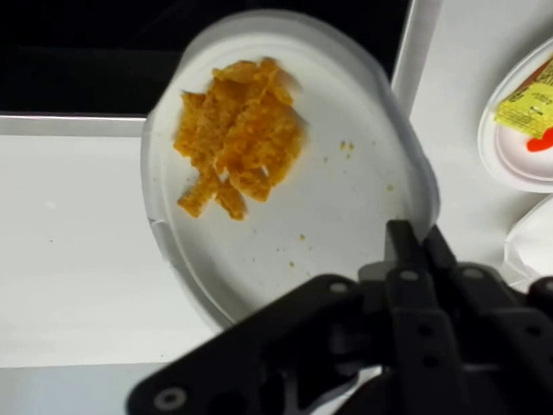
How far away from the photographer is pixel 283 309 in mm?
112

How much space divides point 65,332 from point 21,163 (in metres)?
0.250

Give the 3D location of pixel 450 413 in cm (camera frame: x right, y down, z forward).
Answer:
(2.6, 3.0, 7.2)

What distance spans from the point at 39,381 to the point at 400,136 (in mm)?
585

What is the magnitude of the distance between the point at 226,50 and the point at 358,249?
0.085 m

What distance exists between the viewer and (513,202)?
0.400 meters

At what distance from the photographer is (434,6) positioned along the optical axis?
0.271 metres

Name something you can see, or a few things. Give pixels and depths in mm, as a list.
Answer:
- roughly round white plate (342, 210): 180 mm

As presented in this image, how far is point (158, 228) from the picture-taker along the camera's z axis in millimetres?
227

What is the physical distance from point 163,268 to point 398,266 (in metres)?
0.356

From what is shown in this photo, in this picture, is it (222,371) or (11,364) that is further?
(11,364)

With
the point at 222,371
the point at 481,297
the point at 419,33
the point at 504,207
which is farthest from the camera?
the point at 504,207

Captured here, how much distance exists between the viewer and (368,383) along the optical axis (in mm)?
92

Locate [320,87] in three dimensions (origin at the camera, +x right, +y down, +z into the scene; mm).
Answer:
(15, -41, 170)

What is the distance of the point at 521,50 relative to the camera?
0.961ft

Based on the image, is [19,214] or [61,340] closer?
[19,214]

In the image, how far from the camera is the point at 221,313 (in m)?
0.221

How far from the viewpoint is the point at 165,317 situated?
0.529 metres
